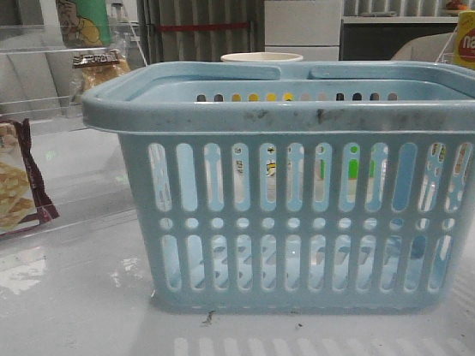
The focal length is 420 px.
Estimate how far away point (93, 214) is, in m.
0.535
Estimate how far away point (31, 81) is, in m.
1.525
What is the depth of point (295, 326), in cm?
34.5
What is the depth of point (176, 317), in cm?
35.7
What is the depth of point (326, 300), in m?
0.347
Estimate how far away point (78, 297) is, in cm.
38.1
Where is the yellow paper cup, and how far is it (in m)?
(255, 57), 0.681 m
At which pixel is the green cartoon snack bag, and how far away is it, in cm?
(83, 23), 58.9 cm
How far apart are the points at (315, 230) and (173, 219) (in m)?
0.106
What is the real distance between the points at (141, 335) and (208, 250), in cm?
9.0
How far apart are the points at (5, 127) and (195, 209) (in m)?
0.301
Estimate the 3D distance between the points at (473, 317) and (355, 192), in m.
0.159
